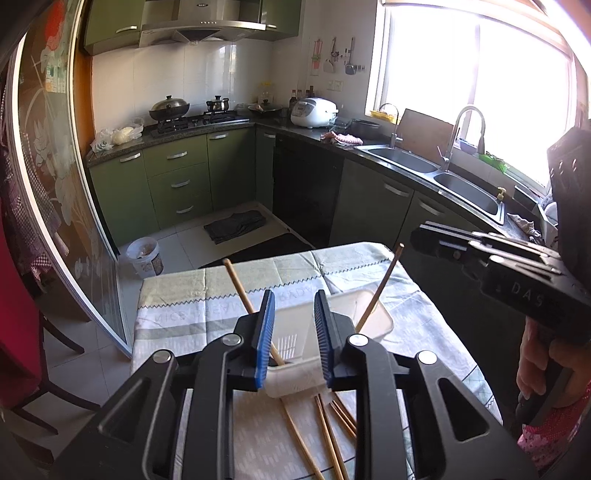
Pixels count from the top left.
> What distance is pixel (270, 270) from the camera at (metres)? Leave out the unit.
0.476
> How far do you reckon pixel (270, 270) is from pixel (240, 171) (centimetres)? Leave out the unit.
144.6
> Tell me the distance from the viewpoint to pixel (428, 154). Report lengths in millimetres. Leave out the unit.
1082
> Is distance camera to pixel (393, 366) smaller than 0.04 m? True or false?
false
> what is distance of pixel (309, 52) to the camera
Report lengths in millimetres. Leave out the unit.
1457
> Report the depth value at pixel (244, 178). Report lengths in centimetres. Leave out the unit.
178.4
